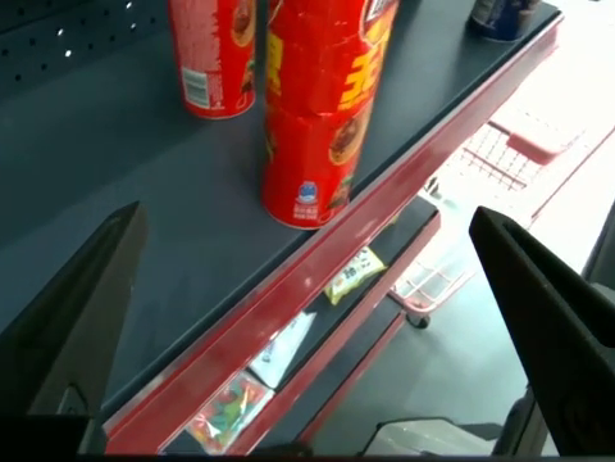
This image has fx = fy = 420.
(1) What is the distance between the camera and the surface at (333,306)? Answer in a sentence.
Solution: Looking through the camera, the surface at (333,306) is about 729 millimetres away.
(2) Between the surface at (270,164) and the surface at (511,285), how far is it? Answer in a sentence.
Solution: A straight line from the surface at (511,285) to the surface at (270,164) would be 196 millimetres long.
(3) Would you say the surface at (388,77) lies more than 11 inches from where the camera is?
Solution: Yes
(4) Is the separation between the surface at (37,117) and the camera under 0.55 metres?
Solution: Yes
